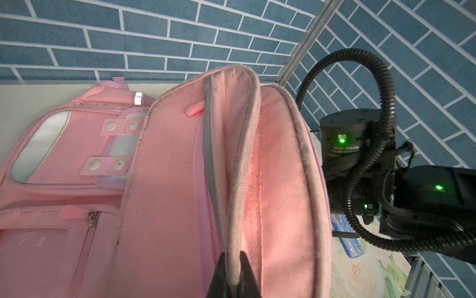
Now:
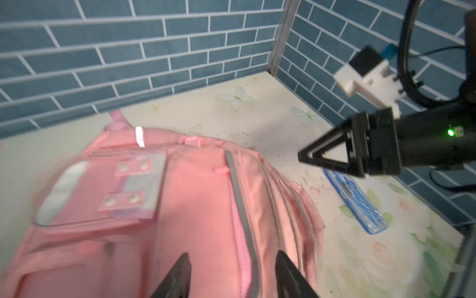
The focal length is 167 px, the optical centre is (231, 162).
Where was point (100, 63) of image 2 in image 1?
[118, 29]
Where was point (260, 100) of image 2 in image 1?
hidden
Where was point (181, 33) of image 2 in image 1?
[211, 24]
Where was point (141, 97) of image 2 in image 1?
[152, 77]
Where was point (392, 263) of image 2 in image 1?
[363, 285]
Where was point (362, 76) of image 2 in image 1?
moved
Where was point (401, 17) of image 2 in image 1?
[406, 77]
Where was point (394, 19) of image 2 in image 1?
[400, 76]
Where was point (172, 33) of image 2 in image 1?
[203, 21]
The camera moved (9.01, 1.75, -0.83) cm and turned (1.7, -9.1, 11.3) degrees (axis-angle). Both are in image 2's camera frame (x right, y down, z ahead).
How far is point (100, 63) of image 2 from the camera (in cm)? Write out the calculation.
Same point in image 1: (118, 29)
Lens distortion: small, but non-square pixels can throw off triangulation
Depth by eye ~ 38.8 cm
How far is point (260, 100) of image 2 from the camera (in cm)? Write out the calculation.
Same point in image 1: hidden, so can't triangulate
Depth by eye ~ 55.8 cm
